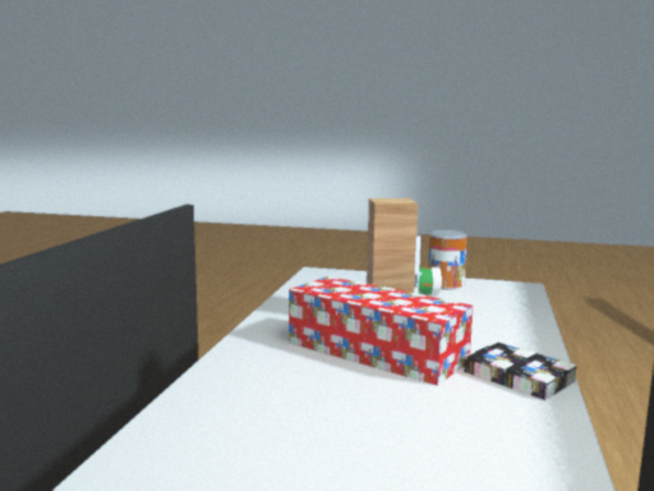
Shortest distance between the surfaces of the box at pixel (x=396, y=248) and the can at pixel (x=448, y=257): 19 centimeters
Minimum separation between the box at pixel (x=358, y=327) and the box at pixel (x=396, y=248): 4 centimeters
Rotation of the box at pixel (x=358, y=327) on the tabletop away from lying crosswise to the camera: 36 deg
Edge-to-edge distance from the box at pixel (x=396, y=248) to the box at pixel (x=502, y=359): 16 centimeters
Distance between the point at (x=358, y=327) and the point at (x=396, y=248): 18 centimeters
